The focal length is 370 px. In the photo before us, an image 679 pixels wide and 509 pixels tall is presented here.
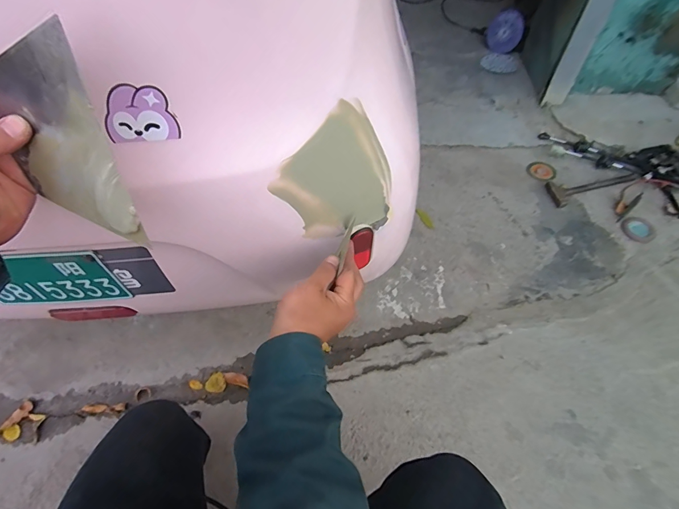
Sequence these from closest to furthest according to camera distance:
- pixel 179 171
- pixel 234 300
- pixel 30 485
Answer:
pixel 179 171 < pixel 234 300 < pixel 30 485

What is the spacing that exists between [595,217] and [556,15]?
70.7 cm

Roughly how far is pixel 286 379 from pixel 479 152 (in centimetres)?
118.0

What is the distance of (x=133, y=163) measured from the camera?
0.35m

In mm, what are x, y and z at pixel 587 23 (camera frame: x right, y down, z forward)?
(747, -697, 1109)

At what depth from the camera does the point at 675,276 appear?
1.02 meters

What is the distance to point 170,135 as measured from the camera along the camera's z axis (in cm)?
34.6

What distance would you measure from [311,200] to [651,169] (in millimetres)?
1332

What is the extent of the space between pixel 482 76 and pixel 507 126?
0.26 meters

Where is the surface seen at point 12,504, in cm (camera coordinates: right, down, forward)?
(-64.7, 49.5, 72.7)

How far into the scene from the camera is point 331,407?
0.36 meters

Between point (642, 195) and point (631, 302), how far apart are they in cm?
39.5

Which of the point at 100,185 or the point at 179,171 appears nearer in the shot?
the point at 100,185

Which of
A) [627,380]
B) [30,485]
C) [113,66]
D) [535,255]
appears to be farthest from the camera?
[535,255]

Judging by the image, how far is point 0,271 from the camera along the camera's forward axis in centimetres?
32.5

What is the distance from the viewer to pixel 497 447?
0.76 metres

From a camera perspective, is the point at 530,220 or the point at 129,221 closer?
the point at 129,221

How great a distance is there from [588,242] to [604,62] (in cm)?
66.3

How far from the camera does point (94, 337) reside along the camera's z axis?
0.93 m

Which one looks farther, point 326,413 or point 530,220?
point 530,220

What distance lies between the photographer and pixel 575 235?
1.10 m

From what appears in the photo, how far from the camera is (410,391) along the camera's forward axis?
83.8cm

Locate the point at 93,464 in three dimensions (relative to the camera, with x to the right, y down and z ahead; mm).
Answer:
(-381, 326, 570)
